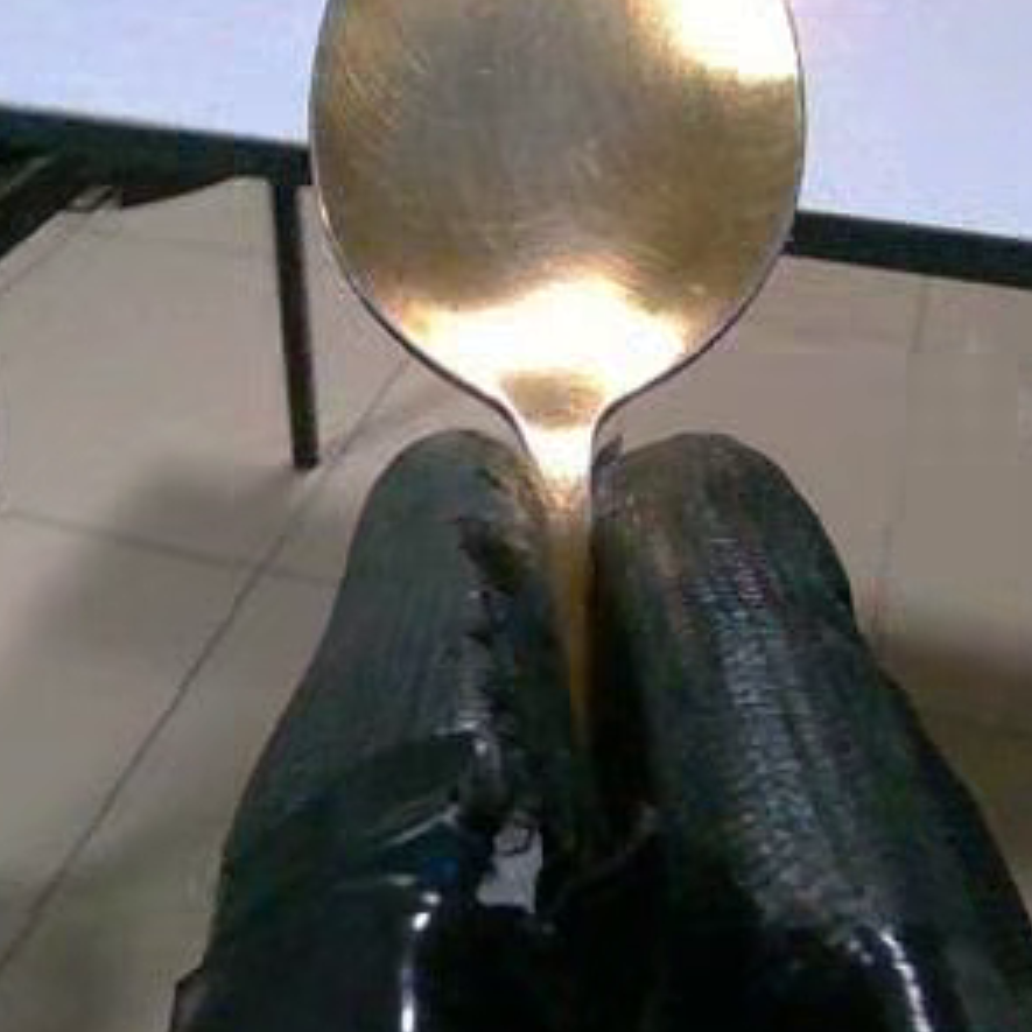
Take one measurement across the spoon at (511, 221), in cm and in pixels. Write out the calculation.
Real span ≈ 3.7 cm
Edges: (314, 150), (742, 305)
Span in the image = √((742 - 314)² + (305 - 150)²) = 455 px
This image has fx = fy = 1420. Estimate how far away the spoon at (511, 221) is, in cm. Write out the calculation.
Depth = focal length · real span / span in the image = 1420 · 3.7 / 455 = 11.5 cm
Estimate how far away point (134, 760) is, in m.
1.052
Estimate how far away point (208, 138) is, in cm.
42.7
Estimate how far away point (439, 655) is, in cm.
6.7
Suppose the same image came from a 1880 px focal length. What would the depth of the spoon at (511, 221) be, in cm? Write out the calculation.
Depth = focal length · real span / span in the image = 1880 · 3.7 / 455 = 15.3 cm
